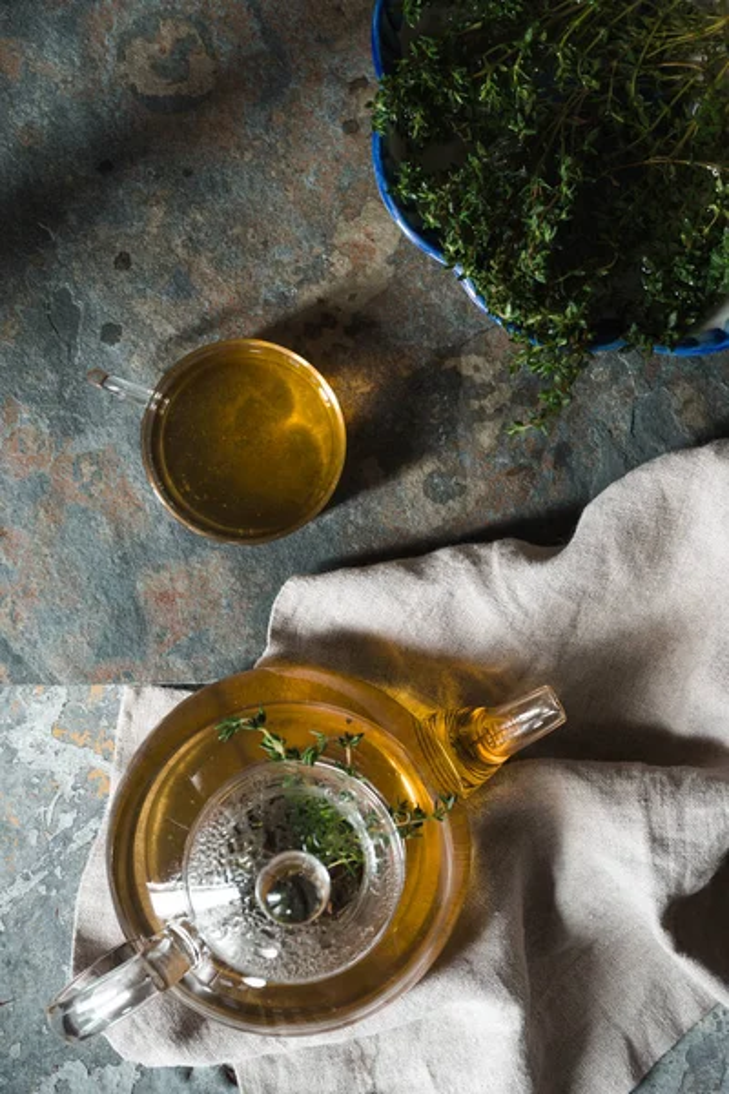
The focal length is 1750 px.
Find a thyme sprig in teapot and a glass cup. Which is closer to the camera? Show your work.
Thyme sprig in teapot: at (323, 810), depth ≈ 62.1 cm
Glass cup: at (239, 440), depth ≈ 69.0 cm
Compare the depths: 62.1 < 69.0
Closer to the camera: thyme sprig in teapot
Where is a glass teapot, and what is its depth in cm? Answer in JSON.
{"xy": [292, 850], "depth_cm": 61.6}
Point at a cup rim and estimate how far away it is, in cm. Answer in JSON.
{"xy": [157, 476], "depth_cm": 68.3}
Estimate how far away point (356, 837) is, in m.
0.620
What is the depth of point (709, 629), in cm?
67.1
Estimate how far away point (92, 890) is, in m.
0.681
